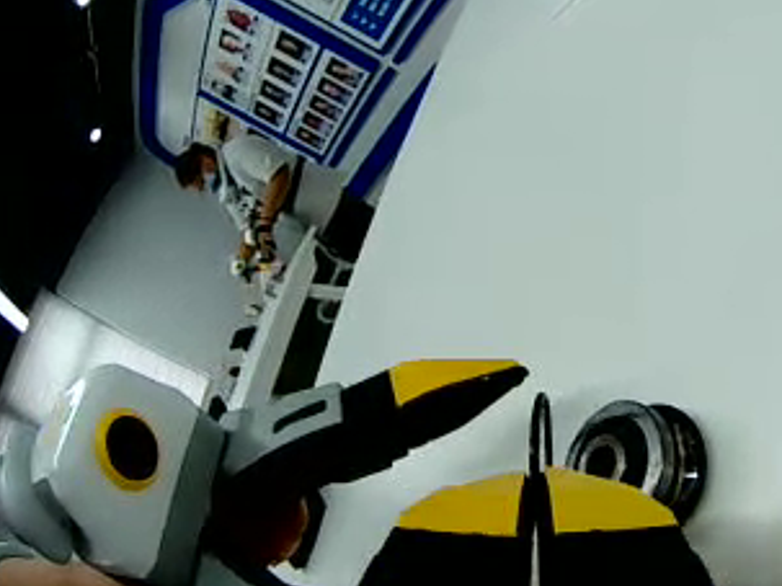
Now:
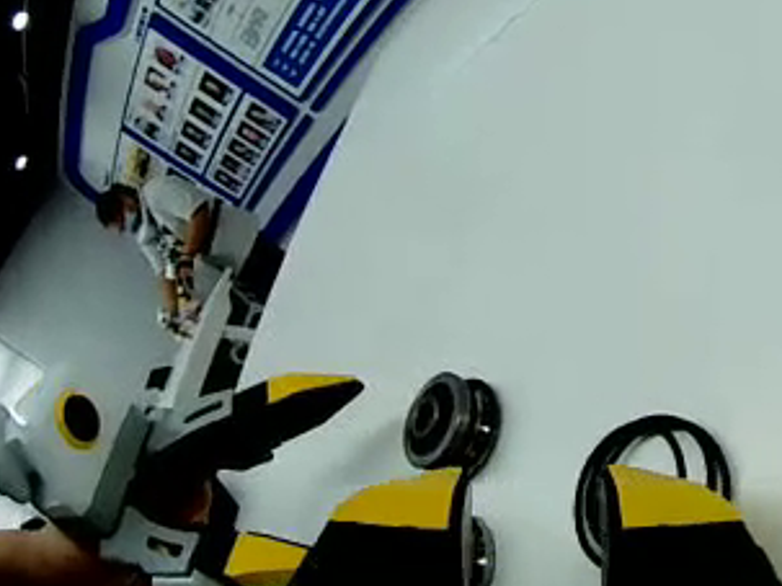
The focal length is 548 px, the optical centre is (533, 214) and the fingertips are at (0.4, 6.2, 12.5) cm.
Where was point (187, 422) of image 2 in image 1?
[276, 430]
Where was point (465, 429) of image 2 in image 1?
[669, 482]
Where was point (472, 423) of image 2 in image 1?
[676, 473]
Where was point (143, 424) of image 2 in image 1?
[216, 435]
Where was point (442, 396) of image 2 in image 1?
[628, 438]
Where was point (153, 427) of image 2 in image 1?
[229, 439]
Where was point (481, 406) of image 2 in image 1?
[684, 450]
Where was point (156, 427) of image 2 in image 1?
[233, 439]
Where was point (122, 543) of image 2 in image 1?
out of view
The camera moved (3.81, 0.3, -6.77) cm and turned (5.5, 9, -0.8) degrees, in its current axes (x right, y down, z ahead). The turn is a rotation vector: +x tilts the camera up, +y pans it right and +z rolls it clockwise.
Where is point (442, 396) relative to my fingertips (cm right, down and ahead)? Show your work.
Same point in image 1: (628, 438)
Lens distortion: large, but it mostly cancels out here
With the camera's turn undone = (628, 438) rotated by (-5.5, -9, 0.8) degrees = (540, 499)
Disparity in y = 499 - 396 = 103 px
Pixels from centre = 499 - 214 = 285 px
Depth = (focal length * move down - pixels from centre * move ahead) / disparity = (548 * 0.3 - 285 * (-6.77)) / 103 = (164.4 - (-1929.45)) / 103 = 2093.85 / 103 = 20.3 cm
Right of the camera ≈ -3.6 cm
Down from the camera ≈ 7.1 cm
Offset = (right, down, depth) - fingertips = (-3.6, 7.1, 20.3) - (0.4, 6.2, 12.5) = (-4.0, 0.9, 7.8) cm
Is that point where the fingertips would close? no
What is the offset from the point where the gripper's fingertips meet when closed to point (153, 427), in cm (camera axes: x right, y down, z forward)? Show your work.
Same point in image 1: (229, 439)
Lens distortion: large, but it mostly cancels out here
With the camera's turn undone = (229, 439) rotated by (-5.5, -9, 0.8) degrees = (81, 528)
Disparity in y = 528 - 427 = 101 px
Pixels from centre = 528 - 214 = 314 px
Depth = (focal length * move down - pixels from centre * move ahead) / disparity = (548 * 0.3 - 314 * (-6.77)) / 101 = (164.4 - (-2125.78)) / 101 = 2290.18 / 101 = 22.7 cm
Right of the camera ≈ -20.6 cm
Down from the camera ≈ 11.5 cm
Offset = (right, down, depth) - fingertips = (-20.6, 11.5, 22.7) - (0.4, 6.2, 12.5) = (-21.0, 5.3, 10.2) cm
Is that point where the fingertips would close? no
